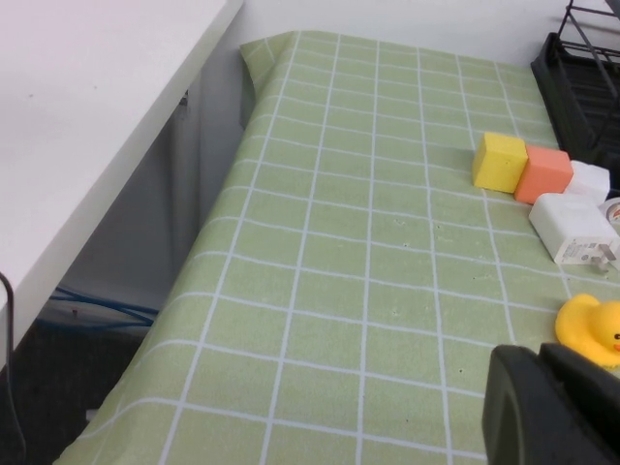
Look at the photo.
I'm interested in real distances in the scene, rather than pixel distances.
range pixel (x=336, y=212) to pixel (x=479, y=293): 5.0 inches
white counter (x, y): (x=77, y=116)
